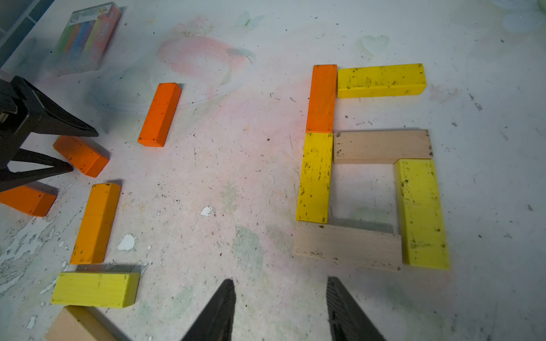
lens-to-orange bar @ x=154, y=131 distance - 252 millimeters
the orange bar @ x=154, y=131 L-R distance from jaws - 161 millimeters to the left
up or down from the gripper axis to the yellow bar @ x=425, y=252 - down
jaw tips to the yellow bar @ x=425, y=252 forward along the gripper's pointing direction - 53 millimeters
